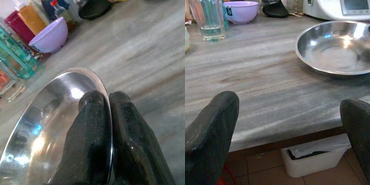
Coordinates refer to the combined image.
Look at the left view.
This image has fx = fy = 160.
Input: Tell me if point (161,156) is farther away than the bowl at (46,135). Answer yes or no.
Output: No
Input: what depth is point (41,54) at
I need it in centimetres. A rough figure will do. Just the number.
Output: 47
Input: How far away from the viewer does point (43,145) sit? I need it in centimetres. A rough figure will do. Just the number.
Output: 17
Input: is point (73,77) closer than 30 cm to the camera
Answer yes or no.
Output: Yes
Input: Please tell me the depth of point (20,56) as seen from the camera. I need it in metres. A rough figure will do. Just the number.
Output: 0.42
